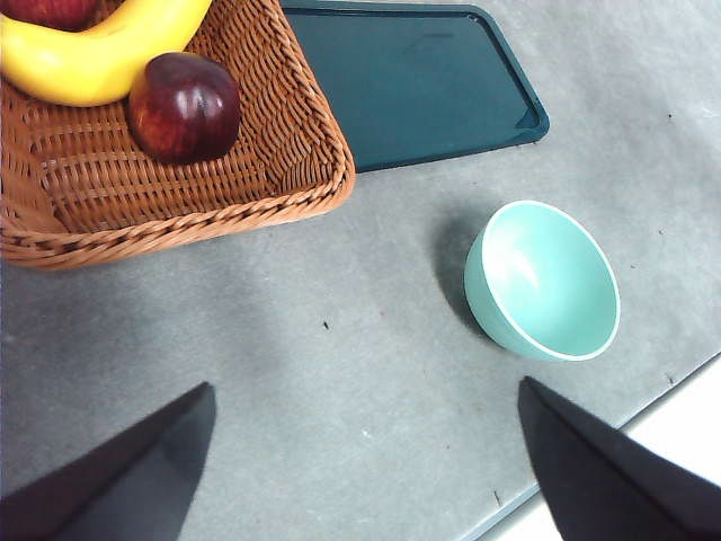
The plum at 183,107 would end up on which side, right or left, if the picture were turned through 360°?
A: left
B: right
Answer: A
Of right or left, which half of the picture lacks the plum at 183,107?
A: left
B: right
Answer: B
